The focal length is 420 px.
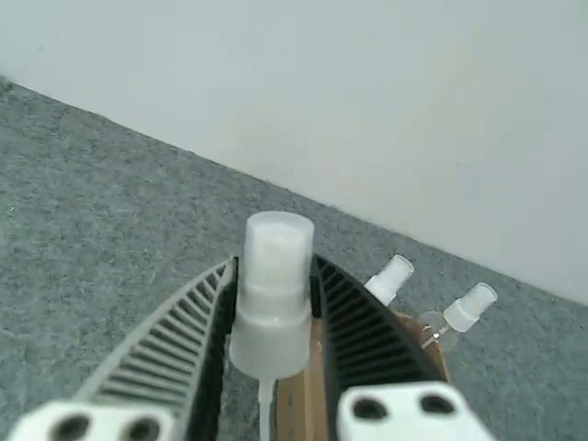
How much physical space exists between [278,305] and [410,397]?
0.053m

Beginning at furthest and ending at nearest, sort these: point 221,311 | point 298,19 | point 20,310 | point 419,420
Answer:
point 298,19 → point 20,310 → point 221,311 → point 419,420

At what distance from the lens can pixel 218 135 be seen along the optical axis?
1.961ft

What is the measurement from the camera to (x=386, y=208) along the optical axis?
0.670 m

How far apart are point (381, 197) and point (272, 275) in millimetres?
560

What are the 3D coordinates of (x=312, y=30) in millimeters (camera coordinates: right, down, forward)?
(31, -219, 491)

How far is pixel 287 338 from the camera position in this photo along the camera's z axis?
0.125 metres

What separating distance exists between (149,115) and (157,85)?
4.7 cm

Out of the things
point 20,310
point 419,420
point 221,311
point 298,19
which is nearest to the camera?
point 419,420

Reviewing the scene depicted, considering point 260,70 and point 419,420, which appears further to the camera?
point 260,70

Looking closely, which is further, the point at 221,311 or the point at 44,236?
the point at 44,236

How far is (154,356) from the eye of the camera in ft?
0.284

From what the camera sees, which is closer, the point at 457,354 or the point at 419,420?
the point at 419,420

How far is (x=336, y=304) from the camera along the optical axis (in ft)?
0.347

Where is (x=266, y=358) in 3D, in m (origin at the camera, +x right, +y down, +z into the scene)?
(-0.006, 0.042, 0.126)

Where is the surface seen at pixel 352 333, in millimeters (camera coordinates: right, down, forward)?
(15, 27, 96)

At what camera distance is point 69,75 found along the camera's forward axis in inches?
21.62

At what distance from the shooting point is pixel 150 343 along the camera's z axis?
9.0 centimetres

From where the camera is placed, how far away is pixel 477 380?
50.9 centimetres

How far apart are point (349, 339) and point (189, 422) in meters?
0.038

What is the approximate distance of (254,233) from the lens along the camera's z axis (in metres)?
0.119

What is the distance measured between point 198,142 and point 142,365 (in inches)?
21.58
